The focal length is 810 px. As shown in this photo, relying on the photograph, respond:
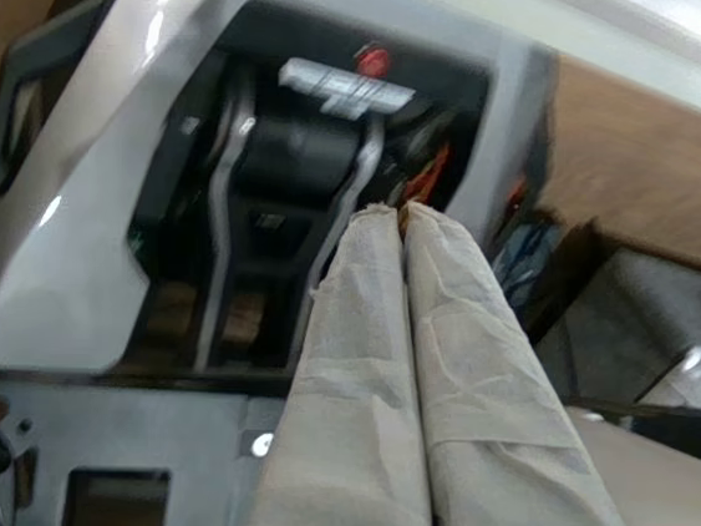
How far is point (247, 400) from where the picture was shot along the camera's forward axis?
45.0cm

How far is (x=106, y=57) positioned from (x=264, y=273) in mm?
298

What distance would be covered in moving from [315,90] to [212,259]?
8.60 inches

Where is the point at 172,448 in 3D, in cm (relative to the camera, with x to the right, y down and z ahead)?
(-9.6, 10.0, 43.2)

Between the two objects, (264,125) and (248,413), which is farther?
(264,125)

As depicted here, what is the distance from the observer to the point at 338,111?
31.41 inches

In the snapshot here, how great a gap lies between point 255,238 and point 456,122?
24.2 cm

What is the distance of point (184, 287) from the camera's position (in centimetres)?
89.9

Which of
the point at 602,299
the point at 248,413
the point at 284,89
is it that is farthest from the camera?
the point at 602,299

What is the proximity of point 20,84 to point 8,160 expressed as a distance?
74 millimetres

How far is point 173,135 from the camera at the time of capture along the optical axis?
2.493ft

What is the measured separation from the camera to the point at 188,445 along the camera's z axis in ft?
1.427

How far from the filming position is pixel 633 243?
4.644ft

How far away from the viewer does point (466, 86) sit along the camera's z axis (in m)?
0.796

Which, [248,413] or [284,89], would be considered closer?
[248,413]

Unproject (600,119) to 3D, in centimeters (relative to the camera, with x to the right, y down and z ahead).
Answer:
(36.9, -21.2, 120.7)

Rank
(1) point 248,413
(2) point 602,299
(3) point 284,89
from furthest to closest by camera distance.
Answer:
(2) point 602,299 > (3) point 284,89 > (1) point 248,413

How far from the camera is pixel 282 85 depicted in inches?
29.54

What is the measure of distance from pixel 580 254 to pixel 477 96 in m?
0.625

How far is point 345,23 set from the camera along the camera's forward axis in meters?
0.715

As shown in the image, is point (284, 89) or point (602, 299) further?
point (602, 299)

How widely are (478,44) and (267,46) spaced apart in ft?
0.667

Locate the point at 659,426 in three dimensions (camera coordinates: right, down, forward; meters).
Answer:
(0.237, 0.126, 0.624)
